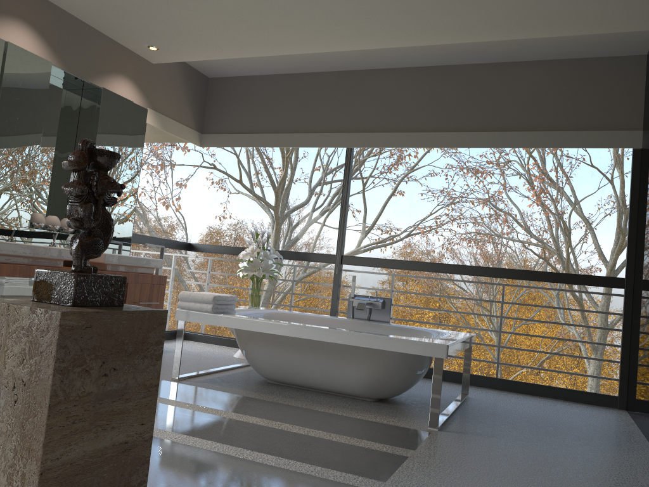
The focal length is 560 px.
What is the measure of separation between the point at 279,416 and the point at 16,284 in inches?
81.1

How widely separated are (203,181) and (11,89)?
497cm

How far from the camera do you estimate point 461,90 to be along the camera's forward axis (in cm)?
537

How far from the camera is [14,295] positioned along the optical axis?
3.83 metres

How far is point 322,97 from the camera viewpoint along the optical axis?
592 cm

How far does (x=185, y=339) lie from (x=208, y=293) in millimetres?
2478

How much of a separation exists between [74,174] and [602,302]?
18235 mm

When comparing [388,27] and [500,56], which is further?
[500,56]

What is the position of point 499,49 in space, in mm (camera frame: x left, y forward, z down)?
(-1555, 4986, -1673)

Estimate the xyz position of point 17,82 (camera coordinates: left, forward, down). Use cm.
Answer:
(229, 419, -116)

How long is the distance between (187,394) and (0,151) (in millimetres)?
2266

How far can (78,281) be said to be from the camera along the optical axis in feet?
3.98

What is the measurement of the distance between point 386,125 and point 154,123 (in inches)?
91.8

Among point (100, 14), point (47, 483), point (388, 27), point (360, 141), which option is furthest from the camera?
point (360, 141)

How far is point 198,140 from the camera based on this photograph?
6.35 meters

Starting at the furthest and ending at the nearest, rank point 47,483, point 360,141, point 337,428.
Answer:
point 360,141
point 337,428
point 47,483

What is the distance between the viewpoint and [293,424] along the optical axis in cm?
311

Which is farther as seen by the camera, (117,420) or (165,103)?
(165,103)

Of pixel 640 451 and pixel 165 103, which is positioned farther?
pixel 165 103

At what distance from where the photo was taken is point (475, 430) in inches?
134

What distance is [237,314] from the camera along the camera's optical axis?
4546 mm

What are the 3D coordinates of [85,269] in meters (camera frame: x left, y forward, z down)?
(0.53, 1.25, 0.07)

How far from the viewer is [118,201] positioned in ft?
17.2
